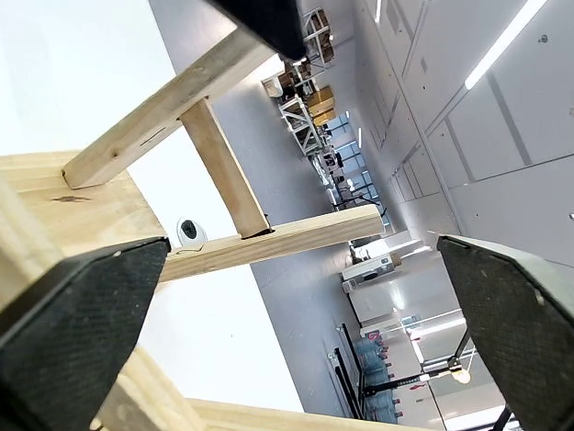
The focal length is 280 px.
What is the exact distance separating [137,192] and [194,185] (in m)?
0.16

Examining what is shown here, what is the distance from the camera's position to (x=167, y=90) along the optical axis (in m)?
0.18

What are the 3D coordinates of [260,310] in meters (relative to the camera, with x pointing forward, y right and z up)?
(0.473, -0.045, -0.163)

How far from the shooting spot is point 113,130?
19.6 centimetres

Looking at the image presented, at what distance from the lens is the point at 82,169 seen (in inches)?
8.35

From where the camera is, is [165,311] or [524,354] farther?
[165,311]

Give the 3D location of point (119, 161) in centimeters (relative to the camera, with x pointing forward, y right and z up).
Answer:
(21.2, -12.2, 3.9)

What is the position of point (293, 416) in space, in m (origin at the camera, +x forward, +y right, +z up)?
(0.192, 0.004, -0.143)

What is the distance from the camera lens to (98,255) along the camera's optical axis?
67mm

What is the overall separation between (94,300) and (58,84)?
324 mm

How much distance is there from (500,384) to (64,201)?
0.27 metres

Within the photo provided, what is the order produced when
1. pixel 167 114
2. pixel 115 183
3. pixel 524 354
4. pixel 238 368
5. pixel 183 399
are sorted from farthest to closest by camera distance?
pixel 238 368
pixel 115 183
pixel 167 114
pixel 183 399
pixel 524 354

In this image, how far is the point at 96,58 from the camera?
1.171ft

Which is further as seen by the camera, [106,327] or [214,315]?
[214,315]

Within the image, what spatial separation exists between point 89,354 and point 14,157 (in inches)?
8.34

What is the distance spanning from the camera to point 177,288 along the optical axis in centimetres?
31.6

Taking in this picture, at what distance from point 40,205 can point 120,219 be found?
5.8cm

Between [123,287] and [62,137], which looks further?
[62,137]

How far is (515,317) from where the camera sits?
0.06 m

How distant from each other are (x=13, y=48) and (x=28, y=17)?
5.4cm

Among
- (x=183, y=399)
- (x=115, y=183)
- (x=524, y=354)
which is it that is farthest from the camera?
(x=115, y=183)

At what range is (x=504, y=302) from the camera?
0.210 ft

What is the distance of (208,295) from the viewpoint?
36.1 cm
